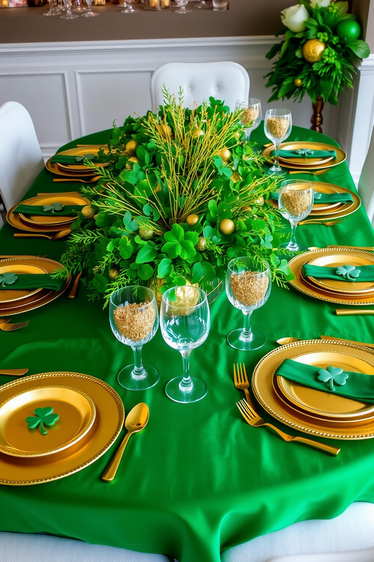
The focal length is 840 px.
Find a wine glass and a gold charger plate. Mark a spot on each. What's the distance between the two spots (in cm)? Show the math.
Wine glass: pixel (184, 337), depth ≈ 165.2 cm
Gold charger plate: pixel (306, 145), depth ≈ 292.8 cm
Difference in the image plane ≈ 71.6 cm
Depth difference = 292.8 - 165.2 = 127.6 cm
Distance = √(difference in the image plane² + depth difference²) = √(71.6² + 127.6²) = 146.3 cm
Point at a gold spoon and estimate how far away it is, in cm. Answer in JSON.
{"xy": [132, 428], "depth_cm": 161.6}
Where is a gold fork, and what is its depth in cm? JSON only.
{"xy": [286, 437], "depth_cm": 158.3}
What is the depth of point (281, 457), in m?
1.55
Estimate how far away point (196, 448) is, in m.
1.58
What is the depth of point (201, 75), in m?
3.38
